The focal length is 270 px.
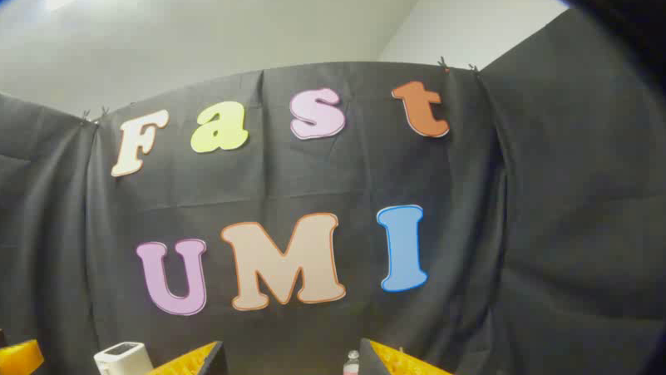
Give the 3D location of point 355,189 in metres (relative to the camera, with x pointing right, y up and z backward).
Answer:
(0.080, -0.009, -0.947)

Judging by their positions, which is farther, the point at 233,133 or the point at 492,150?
the point at 492,150

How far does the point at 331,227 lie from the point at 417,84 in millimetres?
885

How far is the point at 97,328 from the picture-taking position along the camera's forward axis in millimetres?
542

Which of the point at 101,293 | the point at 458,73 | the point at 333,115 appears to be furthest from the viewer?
the point at 458,73

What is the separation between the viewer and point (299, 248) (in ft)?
2.785

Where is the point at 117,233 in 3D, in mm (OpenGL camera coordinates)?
(-757, -148, -706)

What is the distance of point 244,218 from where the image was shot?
2.806 feet

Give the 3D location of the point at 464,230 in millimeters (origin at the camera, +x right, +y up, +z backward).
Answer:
(516, -164, -938)

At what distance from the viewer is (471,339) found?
2.684ft

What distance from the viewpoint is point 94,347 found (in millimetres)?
501

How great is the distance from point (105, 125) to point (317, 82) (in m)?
1.011

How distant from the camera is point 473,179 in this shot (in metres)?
1.014

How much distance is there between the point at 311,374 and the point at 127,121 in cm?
141.8

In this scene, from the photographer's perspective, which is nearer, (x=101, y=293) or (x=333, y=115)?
(x=101, y=293)

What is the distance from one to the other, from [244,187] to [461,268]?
87.5cm

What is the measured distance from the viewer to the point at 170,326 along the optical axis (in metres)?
0.668

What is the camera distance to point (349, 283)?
837mm

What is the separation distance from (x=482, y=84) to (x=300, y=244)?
4.552ft

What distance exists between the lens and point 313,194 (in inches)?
36.31

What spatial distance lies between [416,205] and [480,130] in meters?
0.580

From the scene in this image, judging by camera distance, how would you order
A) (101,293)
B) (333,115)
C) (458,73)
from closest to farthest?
(101,293), (333,115), (458,73)
